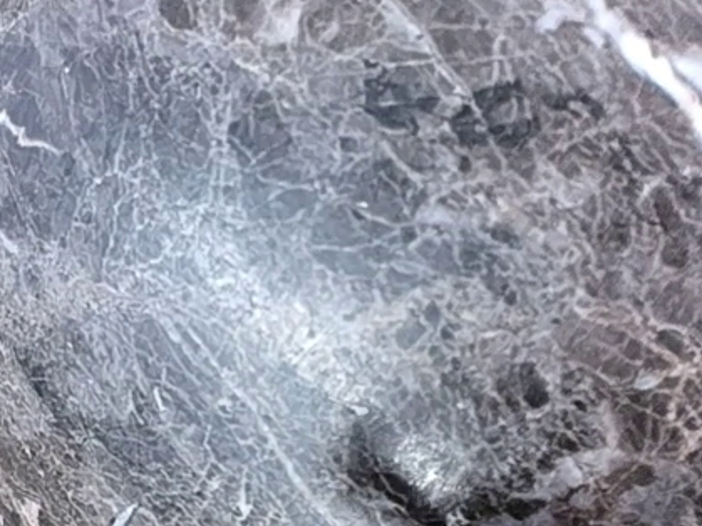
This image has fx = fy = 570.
distance from camera to the point at (642,52)? Answer: Around 7.7 cm
distance the point at (332,168) and the point at (642,52) Answer: Around 5.6 cm
Let me know whether the point at (396,354) is farther from the camera than 16 cm. Answer yes or no. Answer: No
Estimate the distance that separates the point at (464,255) and the point at (454,14). Answer: Around 4.0 cm
Tell me the distance from the viewpoint to the point at (315,238). Answer: Around 10.4 cm
Camera distance of the point at (265,220)? Answer: Around 10.9 cm
How far away does the point at (454,14) sit from the point where this was shot? Answer: Around 8.9 cm
